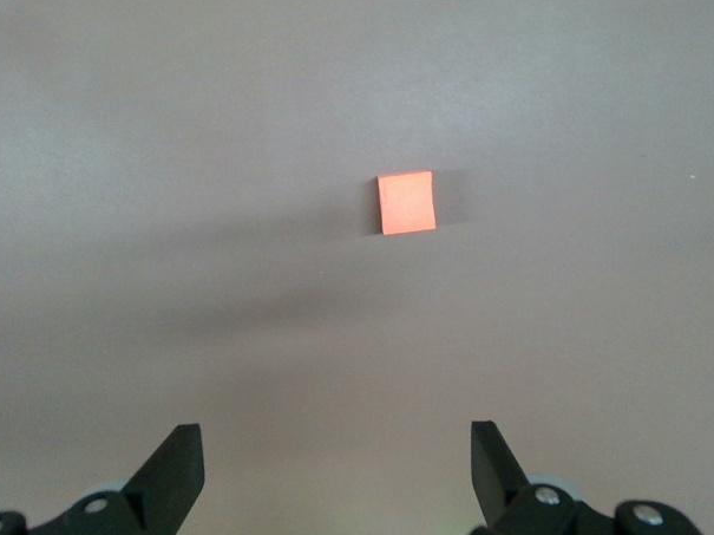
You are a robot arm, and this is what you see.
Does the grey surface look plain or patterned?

Plain, with soft shadows

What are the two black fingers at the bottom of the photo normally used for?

Gripping and picking things up

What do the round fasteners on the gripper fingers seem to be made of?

Metal

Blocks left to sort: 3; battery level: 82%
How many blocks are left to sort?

There are 3 blocks left to sort.

From this vantage point, how far off is the orange block at (406, 203)? Round it.

The orange block at (406, 203) is at a depth of 20 inches.

